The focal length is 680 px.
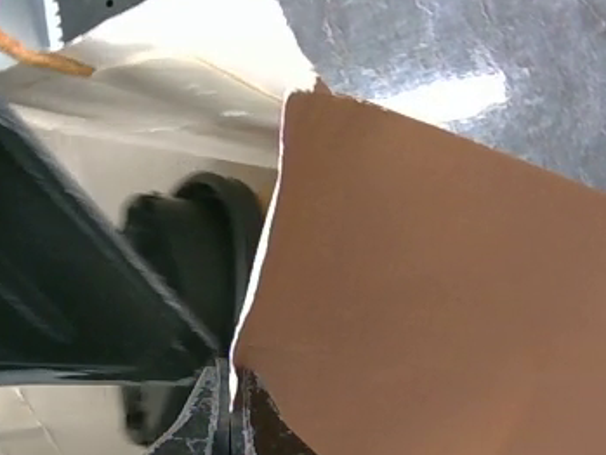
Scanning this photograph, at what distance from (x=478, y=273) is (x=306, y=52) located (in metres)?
0.31

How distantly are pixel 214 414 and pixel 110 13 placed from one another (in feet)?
1.49

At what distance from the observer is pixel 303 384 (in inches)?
6.00

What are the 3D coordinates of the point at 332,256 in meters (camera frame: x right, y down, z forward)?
(0.006, 0.007, 0.155)

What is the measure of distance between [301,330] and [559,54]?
33.3cm

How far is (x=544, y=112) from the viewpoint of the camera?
422 mm

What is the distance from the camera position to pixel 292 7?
0.47 metres

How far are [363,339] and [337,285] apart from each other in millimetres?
17

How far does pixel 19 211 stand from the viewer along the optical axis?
0.442ft

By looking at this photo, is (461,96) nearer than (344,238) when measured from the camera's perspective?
No

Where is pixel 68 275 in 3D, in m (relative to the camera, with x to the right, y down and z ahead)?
(-0.050, 0.010, 0.142)

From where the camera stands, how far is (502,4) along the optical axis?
0.43 meters

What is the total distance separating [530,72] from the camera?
0.43m

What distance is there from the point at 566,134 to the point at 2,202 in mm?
359

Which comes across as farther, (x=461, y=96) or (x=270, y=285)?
(x=461, y=96)

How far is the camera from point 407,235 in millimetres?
171

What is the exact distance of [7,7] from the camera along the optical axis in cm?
54.5

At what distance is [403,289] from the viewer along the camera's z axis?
0.565 ft

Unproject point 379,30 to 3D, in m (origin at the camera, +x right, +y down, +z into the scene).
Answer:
(0.048, -0.125, 0.455)

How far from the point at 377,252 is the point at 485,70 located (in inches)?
11.86
